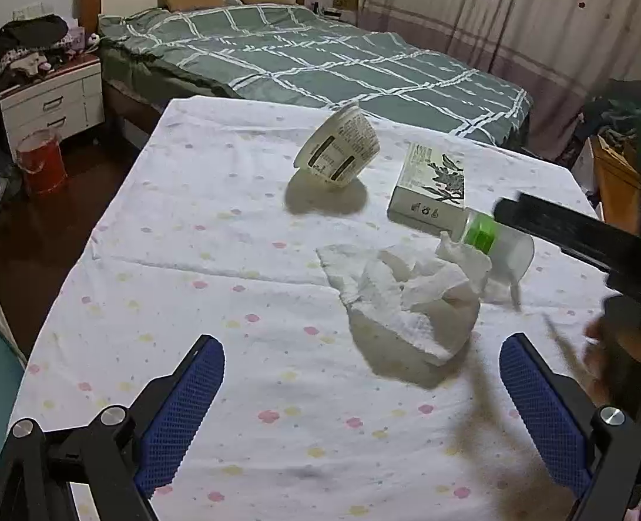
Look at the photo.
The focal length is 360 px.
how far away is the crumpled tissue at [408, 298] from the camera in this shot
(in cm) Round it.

25 centimetres

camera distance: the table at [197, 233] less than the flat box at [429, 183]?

yep

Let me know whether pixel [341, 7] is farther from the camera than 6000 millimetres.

nope

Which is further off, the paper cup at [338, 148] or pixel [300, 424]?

the paper cup at [338, 148]

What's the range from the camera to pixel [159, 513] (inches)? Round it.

6 inches

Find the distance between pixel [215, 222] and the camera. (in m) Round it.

0.30 metres

